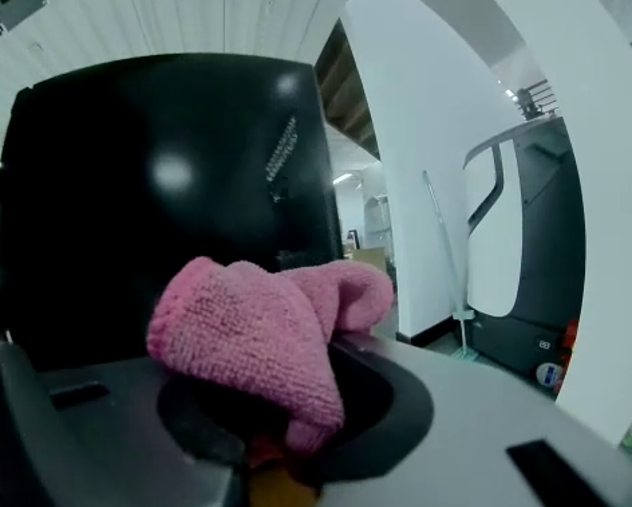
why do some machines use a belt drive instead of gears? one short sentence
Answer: Belts run quieter, need no lubrication and can absorb shock loads.
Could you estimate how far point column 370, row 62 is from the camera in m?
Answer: 0.959
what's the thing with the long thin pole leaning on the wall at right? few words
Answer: looks like a mop or broom
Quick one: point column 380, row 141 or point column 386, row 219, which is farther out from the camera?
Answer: point column 386, row 219
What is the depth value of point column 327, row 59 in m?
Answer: 1.603
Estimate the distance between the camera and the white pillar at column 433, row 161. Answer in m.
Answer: 1.120
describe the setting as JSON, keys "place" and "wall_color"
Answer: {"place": "indoor room", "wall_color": "white"}
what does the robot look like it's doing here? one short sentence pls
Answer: It seems to be handling a pink cloth, maybe to wipe down the black panel.
